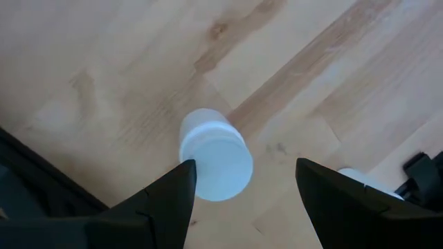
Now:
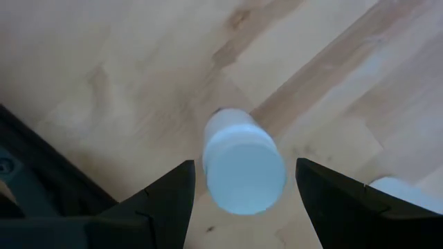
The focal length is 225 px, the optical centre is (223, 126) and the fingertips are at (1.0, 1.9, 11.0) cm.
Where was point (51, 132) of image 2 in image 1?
[32, 137]
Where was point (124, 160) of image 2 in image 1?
[110, 162]
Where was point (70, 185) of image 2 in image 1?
[55, 189]
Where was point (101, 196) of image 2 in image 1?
[88, 199]
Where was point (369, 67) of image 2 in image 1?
[330, 74]
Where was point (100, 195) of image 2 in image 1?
[86, 198]
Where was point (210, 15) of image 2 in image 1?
[191, 26]
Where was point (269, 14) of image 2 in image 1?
[246, 27]
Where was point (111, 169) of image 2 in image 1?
[97, 172]
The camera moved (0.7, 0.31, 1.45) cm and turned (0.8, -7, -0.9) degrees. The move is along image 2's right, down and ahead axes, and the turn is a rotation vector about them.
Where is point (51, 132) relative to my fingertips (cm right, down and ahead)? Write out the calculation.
Same point in image 1: (32, 137)
Lens distortion: small
With the camera's turn undone = (32, 137) rotated by (-0.8, 7, 0.9) degrees = (75, 137)
Disparity in x = 75 − 51 = 24 px
Pixels from centre = 75 − 223 = -148 px
Depth = (focal length × move right − pixels from centre × move ahead) ÷ disparity = (225 × 0.7 − (-148) × 1.45) ÷ 24 = (157.5 − (-214.6)) ÷ 24 = 372.1 ÷ 24 = 15.5 cm
Right of the camera ≈ -12.0 cm
Down from the camera ≈ 0.4 cm
From the fingertips = (right, down, depth) − fingertips = (-12.0, 0.4, 15.5) − (1.0, 1.9, 11.0) = (-13.0, -1.5, 4.5) cm
Between the fingers? no
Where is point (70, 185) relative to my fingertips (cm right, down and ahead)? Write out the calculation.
Same point in image 1: (55, 189)
Lens distortion: small
With the camera's turn undone = (55, 189) rotated by (-0.8, 7, 0.9) degrees = (93, 185)
Disparity in x = 93 − 70 = 23 px
Pixels from centre = 93 − 223 = -130 px
Depth = (focal length × move right − pixels from centre × move ahead) ÷ disparity = (225 × 0.7 − (-130) × 1.45) ÷ 23 = (157.5 − (-188.5)) ÷ 23 = 346 ÷ 23 = 15.0 cm
Right of the camera ≈ -10.4 cm
Down from the camera ≈ 4.0 cm
From the fingertips = (right, down, depth) − fingertips = (-10.4, 4.0, 15.0) − (1.0, 1.9, 11.0) = (-11.4, 2.1, 4.0) cm
Between the fingers? no
